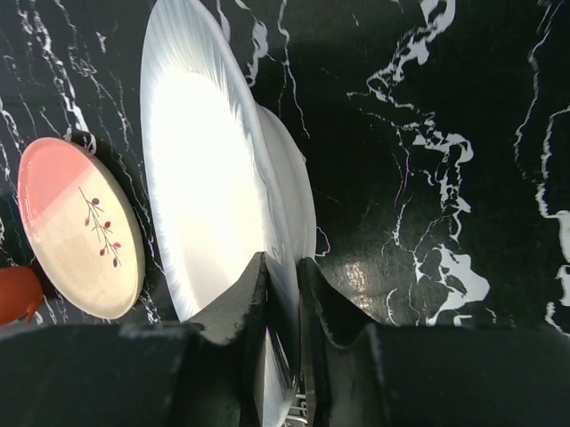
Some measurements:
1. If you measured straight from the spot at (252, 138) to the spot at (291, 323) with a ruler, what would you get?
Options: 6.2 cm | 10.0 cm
6.2 cm
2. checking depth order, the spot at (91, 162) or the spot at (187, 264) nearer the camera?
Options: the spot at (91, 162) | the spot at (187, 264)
the spot at (187, 264)
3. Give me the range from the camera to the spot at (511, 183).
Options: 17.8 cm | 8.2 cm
17.8 cm
